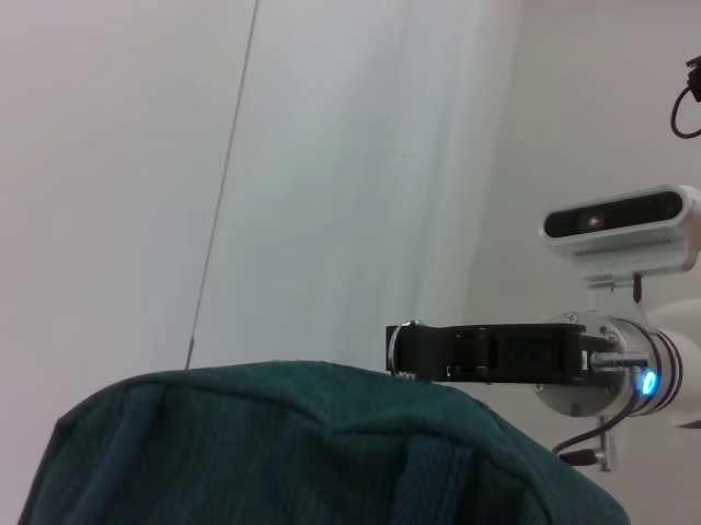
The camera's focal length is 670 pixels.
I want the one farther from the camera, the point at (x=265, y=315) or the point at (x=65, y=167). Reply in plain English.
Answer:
Between the point at (x=265, y=315) and the point at (x=65, y=167), the object deeper in the scene is the point at (x=265, y=315).
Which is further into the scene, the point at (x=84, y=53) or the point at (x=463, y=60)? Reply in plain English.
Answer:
Between the point at (x=84, y=53) and the point at (x=463, y=60), the one lying at greater depth is the point at (x=463, y=60).
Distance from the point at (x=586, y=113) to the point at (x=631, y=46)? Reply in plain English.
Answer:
Between the point at (x=631, y=46) and the point at (x=586, y=113), the distance is 176 mm.
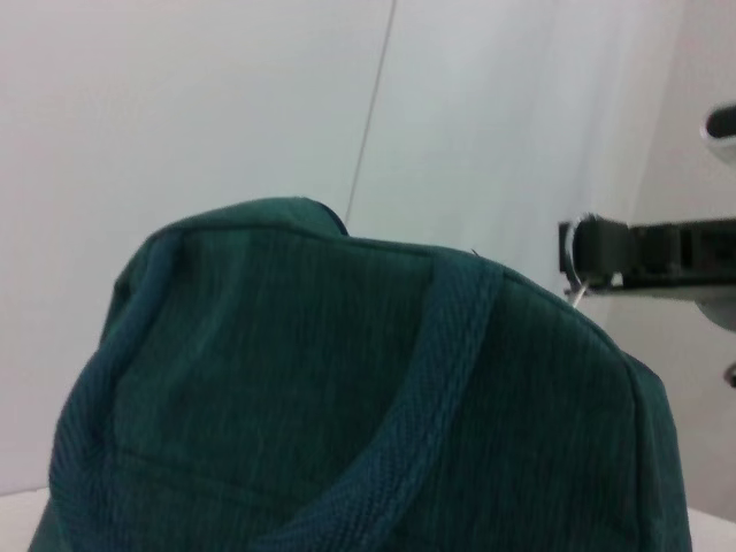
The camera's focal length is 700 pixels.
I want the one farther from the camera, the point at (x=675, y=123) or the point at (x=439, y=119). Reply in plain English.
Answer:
Between the point at (x=675, y=123) and the point at (x=439, y=119), the object deeper in the scene is the point at (x=675, y=123).
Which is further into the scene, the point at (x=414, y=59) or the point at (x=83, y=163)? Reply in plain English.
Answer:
Between the point at (x=414, y=59) and the point at (x=83, y=163), the one lying at greater depth is the point at (x=414, y=59).
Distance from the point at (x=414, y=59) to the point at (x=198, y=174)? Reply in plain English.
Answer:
Between the point at (x=198, y=174) and the point at (x=414, y=59), the distance is 287 mm.
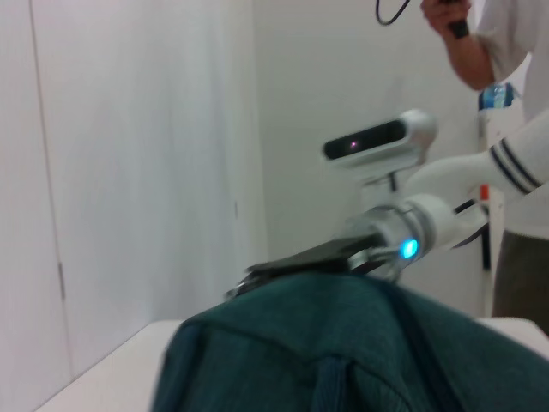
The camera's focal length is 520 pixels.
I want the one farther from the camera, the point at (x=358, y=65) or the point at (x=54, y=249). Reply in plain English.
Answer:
Between the point at (x=358, y=65) and the point at (x=54, y=249), the object deeper in the scene is the point at (x=358, y=65).
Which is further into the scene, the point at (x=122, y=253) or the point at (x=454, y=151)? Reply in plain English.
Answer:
Between the point at (x=122, y=253) and the point at (x=454, y=151), the one lying at greater depth is the point at (x=454, y=151).
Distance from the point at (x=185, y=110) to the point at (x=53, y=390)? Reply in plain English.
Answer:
Between the point at (x=53, y=390) and the point at (x=185, y=110), the distance is 577 mm.
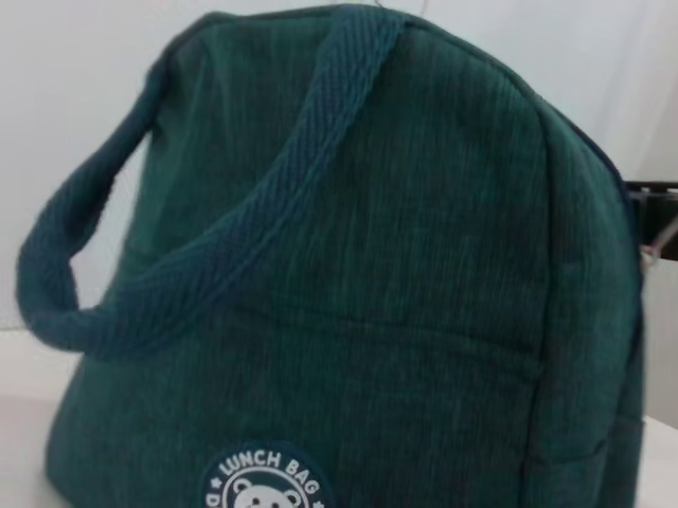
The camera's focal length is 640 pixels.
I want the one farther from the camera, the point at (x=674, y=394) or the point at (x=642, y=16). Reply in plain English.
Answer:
Between the point at (x=674, y=394) and the point at (x=642, y=16), the object deeper in the scene is the point at (x=674, y=394).
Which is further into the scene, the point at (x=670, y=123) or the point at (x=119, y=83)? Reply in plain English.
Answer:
Between the point at (x=670, y=123) and the point at (x=119, y=83), the one lying at greater depth is the point at (x=670, y=123).
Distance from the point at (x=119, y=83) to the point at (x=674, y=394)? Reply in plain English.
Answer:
Between the point at (x=674, y=394) and the point at (x=119, y=83), the distance is 1484 mm.
